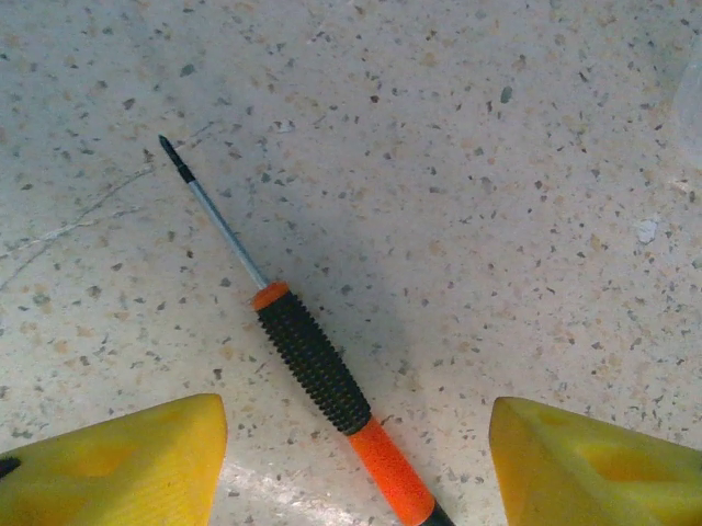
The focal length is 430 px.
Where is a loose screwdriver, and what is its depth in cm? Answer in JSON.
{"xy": [313, 365], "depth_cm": 11.5}
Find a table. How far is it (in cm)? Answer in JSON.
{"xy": [516, 164], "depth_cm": 13.2}
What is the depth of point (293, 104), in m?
0.124
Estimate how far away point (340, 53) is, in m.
0.125
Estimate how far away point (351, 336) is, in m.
0.127
